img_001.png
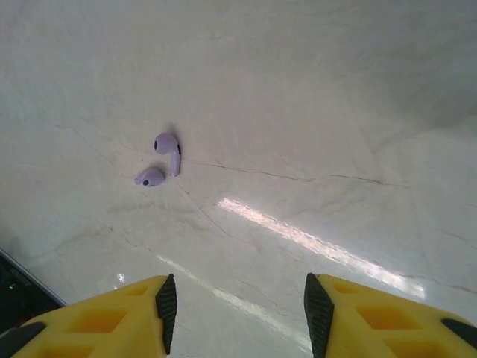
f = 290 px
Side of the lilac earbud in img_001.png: left.
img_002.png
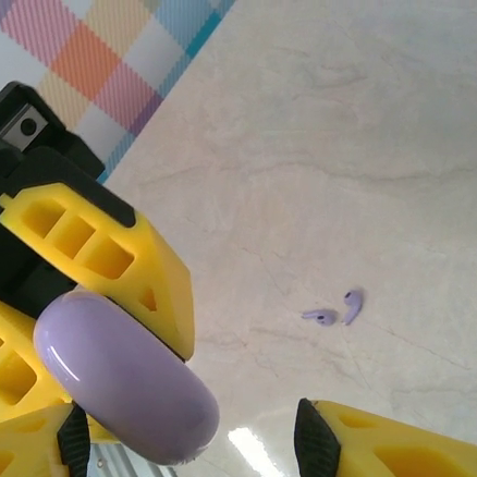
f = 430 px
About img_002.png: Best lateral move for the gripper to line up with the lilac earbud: right.
